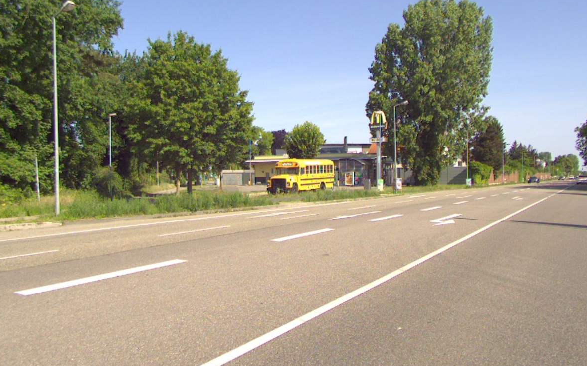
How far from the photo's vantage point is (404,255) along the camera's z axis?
29.5ft

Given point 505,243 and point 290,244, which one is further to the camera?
point 505,243

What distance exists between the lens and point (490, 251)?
9.84 m

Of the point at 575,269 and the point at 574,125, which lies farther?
the point at 574,125

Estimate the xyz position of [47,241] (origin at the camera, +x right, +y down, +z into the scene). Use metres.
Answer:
(-5.64, 1.28, 10.64)

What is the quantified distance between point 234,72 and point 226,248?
70.4 ft

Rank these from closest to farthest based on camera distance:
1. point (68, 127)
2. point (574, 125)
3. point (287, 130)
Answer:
point (68, 127), point (287, 130), point (574, 125)

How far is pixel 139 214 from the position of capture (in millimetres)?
18691

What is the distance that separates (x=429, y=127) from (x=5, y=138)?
196 ft

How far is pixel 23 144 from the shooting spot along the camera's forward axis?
25967 mm

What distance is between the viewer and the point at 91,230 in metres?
12.9

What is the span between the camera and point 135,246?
932 centimetres

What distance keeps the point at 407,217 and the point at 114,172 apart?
28911mm

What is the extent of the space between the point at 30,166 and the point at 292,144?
998 inches

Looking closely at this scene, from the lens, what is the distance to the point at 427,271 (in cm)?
766

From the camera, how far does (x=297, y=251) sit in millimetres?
8982

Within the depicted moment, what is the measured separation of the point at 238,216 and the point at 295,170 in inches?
891

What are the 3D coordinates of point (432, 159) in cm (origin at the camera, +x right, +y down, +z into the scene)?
(1951, -323, 7324)

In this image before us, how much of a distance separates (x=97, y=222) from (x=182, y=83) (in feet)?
40.4

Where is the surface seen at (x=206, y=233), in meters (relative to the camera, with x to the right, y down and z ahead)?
(-2.13, 1.18, 11.67)

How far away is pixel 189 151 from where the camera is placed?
26475mm

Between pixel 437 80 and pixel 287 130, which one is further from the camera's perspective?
pixel 437 80

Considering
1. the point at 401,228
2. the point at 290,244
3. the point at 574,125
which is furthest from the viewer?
the point at 574,125
